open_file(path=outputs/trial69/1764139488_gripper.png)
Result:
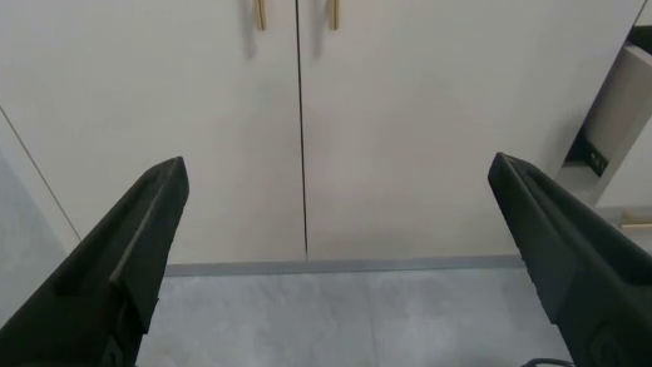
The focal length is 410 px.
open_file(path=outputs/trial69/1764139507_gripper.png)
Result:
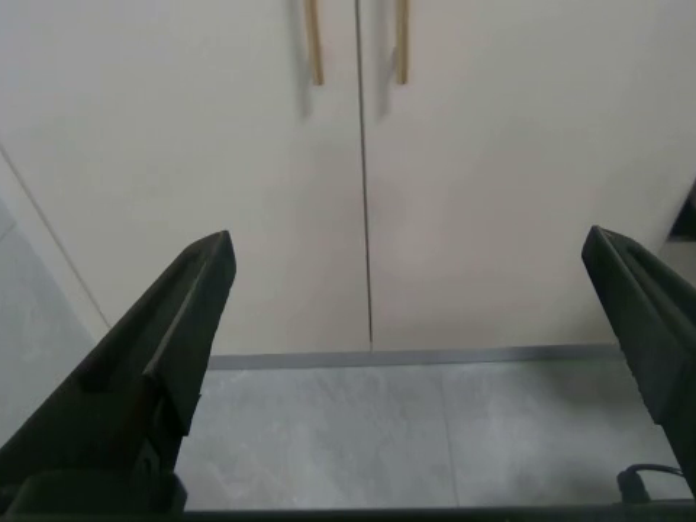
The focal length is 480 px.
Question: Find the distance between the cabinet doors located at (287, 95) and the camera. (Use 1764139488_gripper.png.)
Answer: I'd say 21.5 in.

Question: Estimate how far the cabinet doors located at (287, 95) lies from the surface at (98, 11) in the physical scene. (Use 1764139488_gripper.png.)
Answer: Straight line: 9.5 in.

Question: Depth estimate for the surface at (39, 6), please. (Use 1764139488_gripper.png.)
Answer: Roughly 17.9 in from the viewpoint.

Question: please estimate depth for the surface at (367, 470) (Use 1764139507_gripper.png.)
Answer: Somewhere near 29.7 in.

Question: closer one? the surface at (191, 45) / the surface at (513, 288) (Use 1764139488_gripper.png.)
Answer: The surface at (191, 45) is nearer.

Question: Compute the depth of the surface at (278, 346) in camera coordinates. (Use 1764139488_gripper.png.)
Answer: Around 30.5 in.

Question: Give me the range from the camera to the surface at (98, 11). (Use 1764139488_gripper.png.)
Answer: 18.2 in or so.

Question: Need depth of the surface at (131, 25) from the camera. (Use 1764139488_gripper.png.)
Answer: About 18.6 in from the camera.

